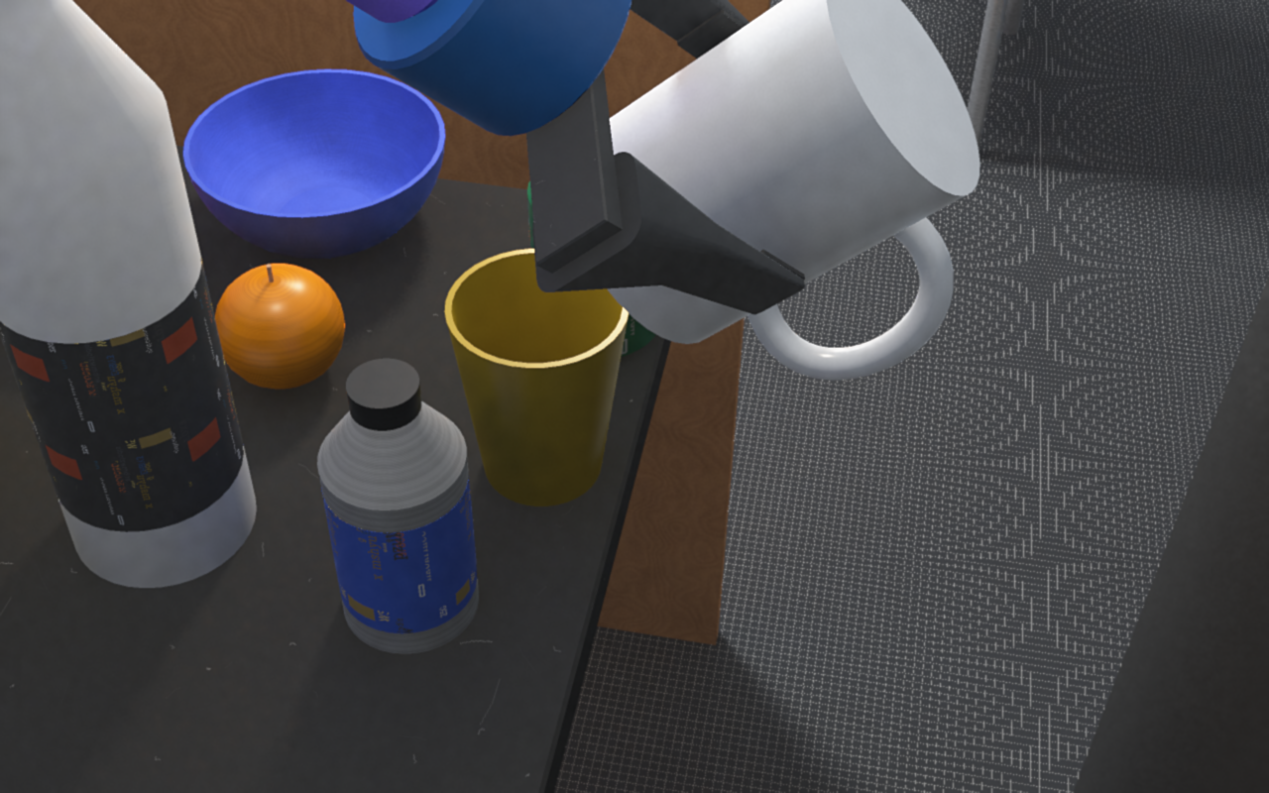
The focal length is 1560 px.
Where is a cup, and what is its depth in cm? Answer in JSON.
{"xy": [535, 402], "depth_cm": 71.8}
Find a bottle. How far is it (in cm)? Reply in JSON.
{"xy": [399, 513], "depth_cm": 65.0}
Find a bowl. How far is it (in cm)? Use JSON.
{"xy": [316, 161], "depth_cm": 97.3}
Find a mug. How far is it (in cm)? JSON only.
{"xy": [811, 165], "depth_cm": 41.2}
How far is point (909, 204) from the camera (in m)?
0.419
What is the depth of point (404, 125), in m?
0.958
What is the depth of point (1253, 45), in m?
2.604
